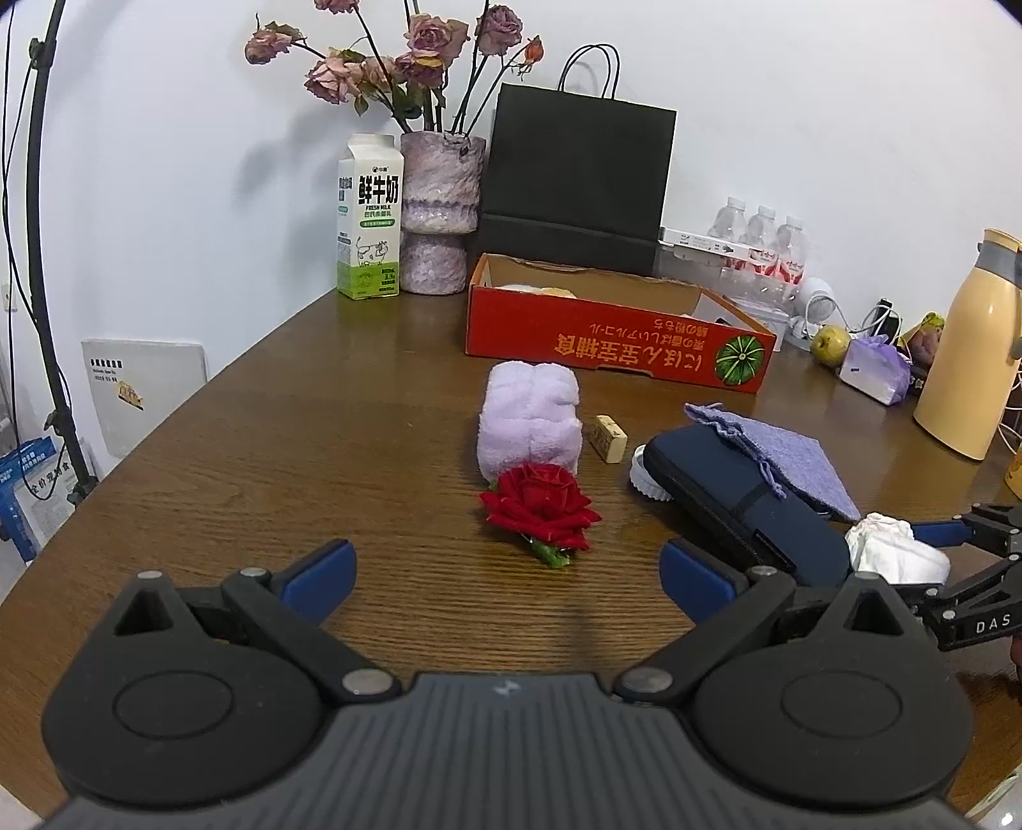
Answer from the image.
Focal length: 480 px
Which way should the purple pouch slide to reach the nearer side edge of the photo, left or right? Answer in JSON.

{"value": "right"}

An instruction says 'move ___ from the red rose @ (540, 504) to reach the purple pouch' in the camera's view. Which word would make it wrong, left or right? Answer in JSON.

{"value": "left"}

